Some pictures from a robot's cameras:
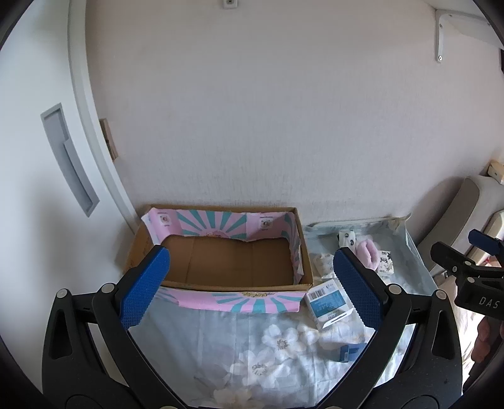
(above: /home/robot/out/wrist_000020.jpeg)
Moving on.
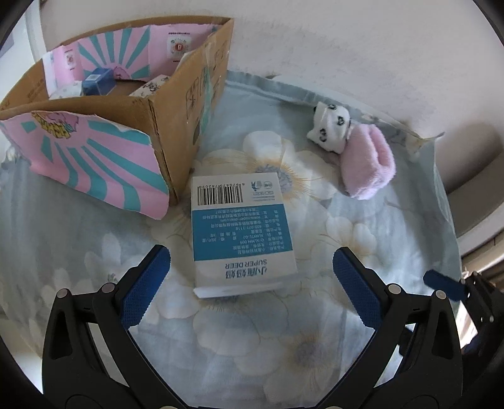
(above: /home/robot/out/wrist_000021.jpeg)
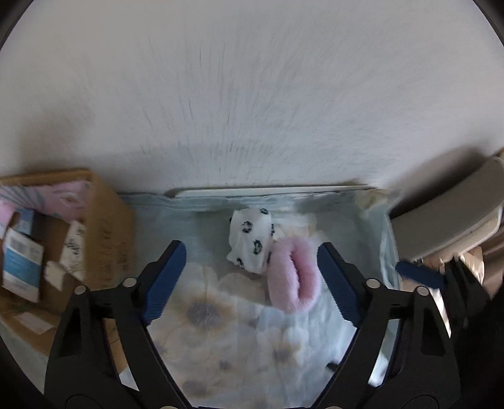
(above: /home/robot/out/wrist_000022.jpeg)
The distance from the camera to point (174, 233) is twenty-one centimetres.
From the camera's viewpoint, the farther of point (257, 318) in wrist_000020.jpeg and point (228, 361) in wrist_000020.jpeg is point (257, 318) in wrist_000020.jpeg.
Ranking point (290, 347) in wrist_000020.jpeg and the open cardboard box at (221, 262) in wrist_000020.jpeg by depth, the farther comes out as the open cardboard box at (221, 262) in wrist_000020.jpeg.
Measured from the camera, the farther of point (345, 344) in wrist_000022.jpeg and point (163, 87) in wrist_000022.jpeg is point (345, 344) in wrist_000022.jpeg.
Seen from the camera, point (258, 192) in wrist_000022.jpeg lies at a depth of twenty-three centimetres.
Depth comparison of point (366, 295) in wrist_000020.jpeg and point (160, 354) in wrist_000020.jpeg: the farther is point (160, 354) in wrist_000020.jpeg.
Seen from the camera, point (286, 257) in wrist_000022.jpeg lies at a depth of seventeen centimetres.
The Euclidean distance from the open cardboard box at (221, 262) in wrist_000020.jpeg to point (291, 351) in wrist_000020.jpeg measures twenty-four centimetres.
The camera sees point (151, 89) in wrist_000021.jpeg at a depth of sixteen centimetres.
